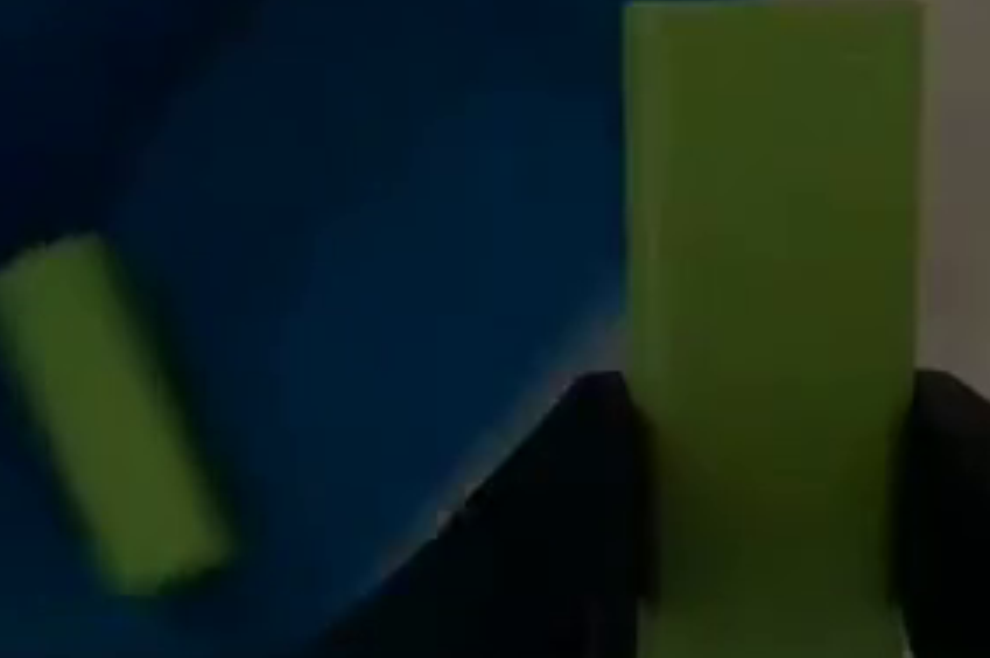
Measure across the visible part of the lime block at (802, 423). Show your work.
True span ≈ 2.0 cm
Edges: (645, 423), (900, 423)
Span in pixels = 900 - 645 = 255 px
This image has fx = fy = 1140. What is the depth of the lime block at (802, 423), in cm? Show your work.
Distance = focal length · true span / span in pixels = 1140 · 2.0 / 255 = 8.9 cm
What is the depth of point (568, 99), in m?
0.251
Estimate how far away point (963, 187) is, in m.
0.241
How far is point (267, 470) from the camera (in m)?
0.248
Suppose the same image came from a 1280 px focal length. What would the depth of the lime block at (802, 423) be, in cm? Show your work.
Distance = focal length · true span / span in pixels = 1280 · 2.0 / 255 = 10.0 cm
